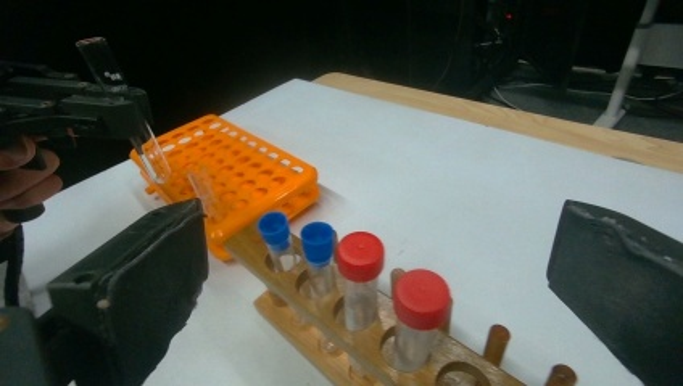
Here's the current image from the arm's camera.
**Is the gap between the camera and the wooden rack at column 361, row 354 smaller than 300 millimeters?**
Yes

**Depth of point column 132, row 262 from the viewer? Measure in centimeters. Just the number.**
6.0

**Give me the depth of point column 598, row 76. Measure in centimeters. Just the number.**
182.8

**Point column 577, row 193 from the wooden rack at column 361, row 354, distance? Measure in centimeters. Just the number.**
29.3

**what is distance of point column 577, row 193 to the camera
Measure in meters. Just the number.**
0.340

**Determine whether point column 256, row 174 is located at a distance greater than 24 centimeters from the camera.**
Yes

